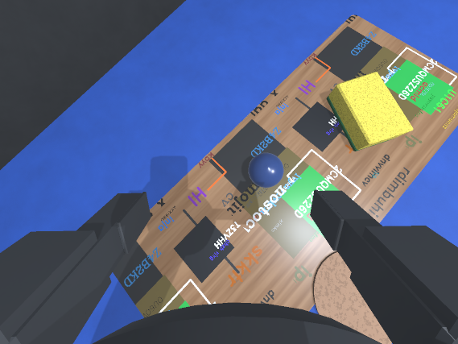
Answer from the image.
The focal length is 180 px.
- What is the projected distance from the fingertips to the ball along the approach direction?
A) 3.6 inches
B) 1.0 inches
C) 0.5 inches
D) 1.9 inches
- A
- My fingers vs the ball: how far apart, left to right?
A) left 1.6 inches
B) right 1.6 inches
- B
- How far to the side of the end effector does the sponge lie?
A) left 6.6 inches
B) right 6.6 inches
- B
- Along the gripper's own up/down axis, how far is the sponge from the gripper's pointing line?
A) up 1.6 inches
B) down 1.6 inches
- A
- Would moving the gripper 10 inches in its pointing direction leave it still before the sponge?
A) Yes
B) No
- B
